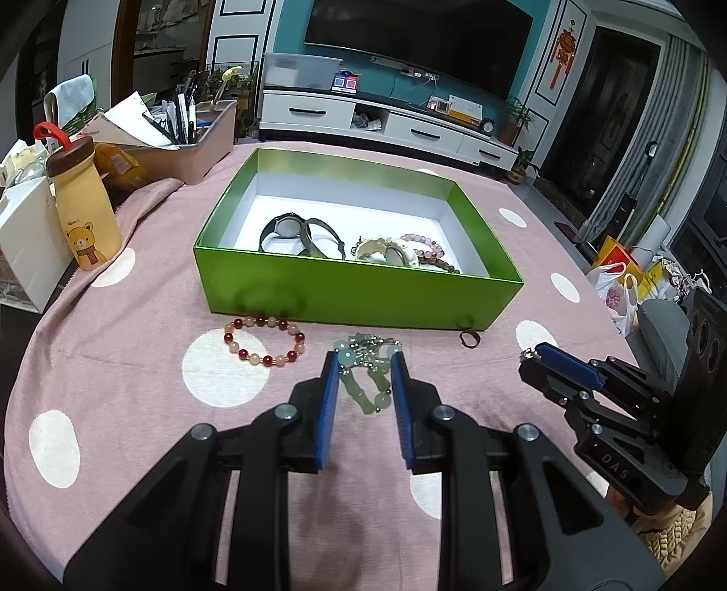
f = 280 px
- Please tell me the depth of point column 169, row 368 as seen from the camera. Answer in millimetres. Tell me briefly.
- I'd estimate 174 millimetres.
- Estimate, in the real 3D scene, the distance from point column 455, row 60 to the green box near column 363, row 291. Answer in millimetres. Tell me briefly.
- My estimate is 2277 millimetres.
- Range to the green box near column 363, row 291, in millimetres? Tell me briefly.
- Approximately 214 millimetres.
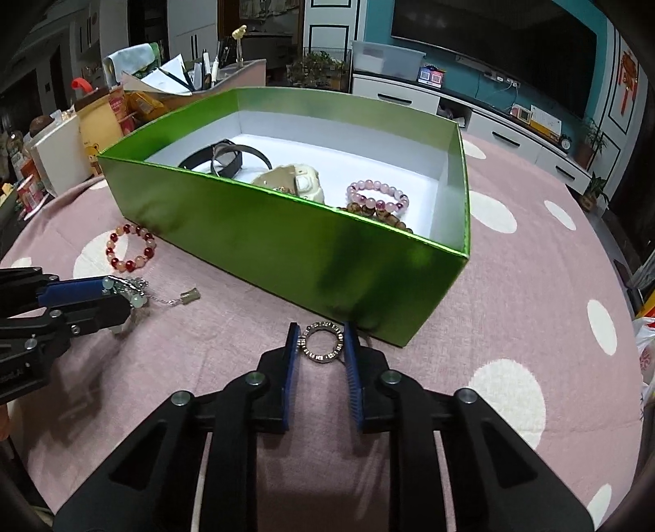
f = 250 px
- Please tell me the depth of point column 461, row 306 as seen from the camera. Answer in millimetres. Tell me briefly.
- I'd estimate 149 millimetres.
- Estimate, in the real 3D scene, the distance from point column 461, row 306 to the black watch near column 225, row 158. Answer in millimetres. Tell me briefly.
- My estimate is 253 millimetres.
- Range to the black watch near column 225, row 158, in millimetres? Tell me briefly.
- Approximately 232 millimetres.
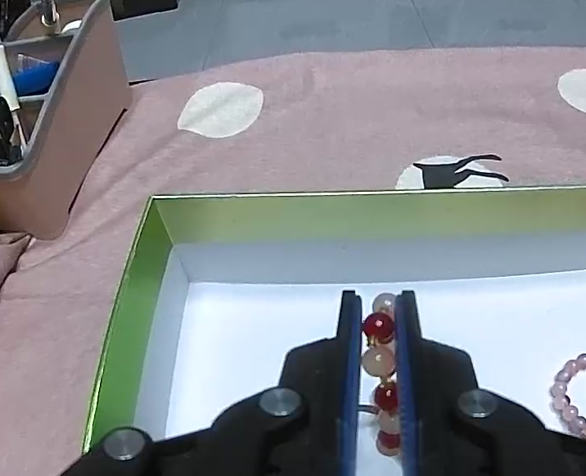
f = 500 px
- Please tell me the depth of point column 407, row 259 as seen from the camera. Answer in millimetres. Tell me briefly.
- I'd estimate 260 millimetres.
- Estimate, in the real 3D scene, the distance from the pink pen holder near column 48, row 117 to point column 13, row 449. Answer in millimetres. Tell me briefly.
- My estimate is 204 millimetres.
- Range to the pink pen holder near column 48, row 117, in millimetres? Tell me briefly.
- Approximately 298 millimetres.
